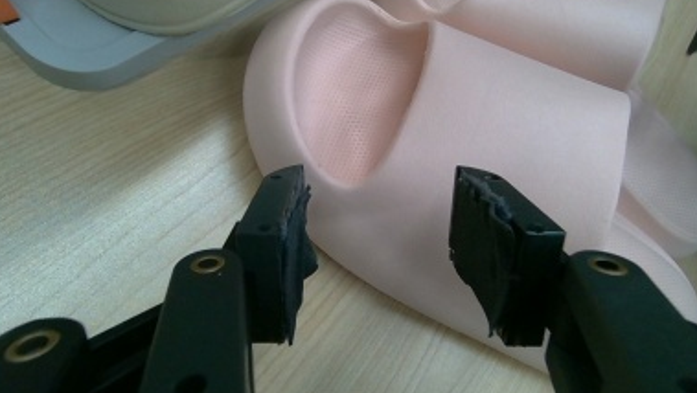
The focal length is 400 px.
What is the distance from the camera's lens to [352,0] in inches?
6.44

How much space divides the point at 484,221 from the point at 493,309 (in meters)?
0.018

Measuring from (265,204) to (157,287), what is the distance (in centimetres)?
7.8

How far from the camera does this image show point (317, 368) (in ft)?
0.494

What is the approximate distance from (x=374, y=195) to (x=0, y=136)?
0.424 ft

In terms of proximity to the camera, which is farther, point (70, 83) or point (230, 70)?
point (230, 70)

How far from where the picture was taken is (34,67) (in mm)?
140

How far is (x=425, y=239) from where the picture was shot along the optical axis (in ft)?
0.462

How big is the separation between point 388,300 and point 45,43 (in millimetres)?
163

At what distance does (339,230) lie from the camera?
14.9 cm

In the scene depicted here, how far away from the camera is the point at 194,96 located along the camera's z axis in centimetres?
16.5

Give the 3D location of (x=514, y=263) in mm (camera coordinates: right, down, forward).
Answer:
(31, 13, 76)

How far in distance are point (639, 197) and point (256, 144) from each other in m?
0.256

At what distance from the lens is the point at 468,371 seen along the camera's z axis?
6.90 inches

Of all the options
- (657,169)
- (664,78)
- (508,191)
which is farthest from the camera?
(664,78)

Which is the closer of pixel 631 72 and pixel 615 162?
pixel 615 162

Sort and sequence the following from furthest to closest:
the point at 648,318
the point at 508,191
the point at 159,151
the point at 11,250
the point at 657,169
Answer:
the point at 657,169
the point at 159,151
the point at 11,250
the point at 508,191
the point at 648,318

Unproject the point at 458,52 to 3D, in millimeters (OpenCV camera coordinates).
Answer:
(41, -53, 147)

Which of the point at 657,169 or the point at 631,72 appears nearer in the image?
the point at 631,72

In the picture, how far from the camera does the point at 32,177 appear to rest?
133 mm

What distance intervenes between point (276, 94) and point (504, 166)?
8.1 cm

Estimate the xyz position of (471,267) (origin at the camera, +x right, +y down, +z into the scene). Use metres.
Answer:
(0.029, 0.017, 0.094)

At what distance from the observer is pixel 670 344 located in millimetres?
54
